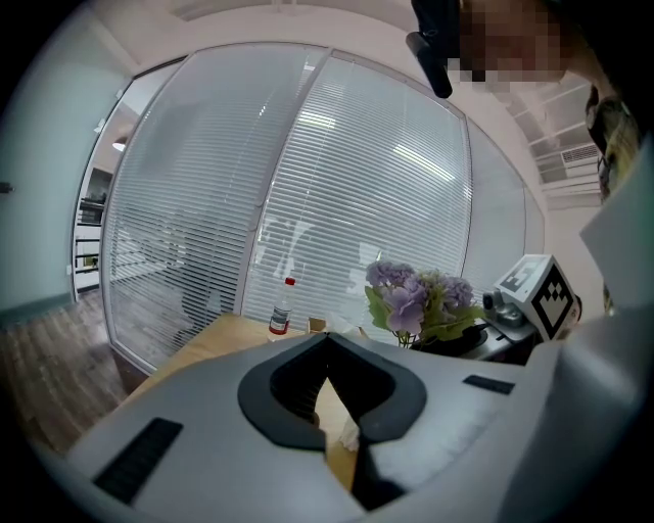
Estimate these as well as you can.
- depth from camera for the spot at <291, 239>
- Looks like 0.590 meters.
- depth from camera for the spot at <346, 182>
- Looks like 0.607 meters.
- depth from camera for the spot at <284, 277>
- Looks like 0.595 meters.
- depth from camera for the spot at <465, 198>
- Looks like 0.695 meters.
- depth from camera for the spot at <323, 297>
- Looks like 0.624 meters.
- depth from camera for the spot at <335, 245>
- Looks like 0.617 meters.
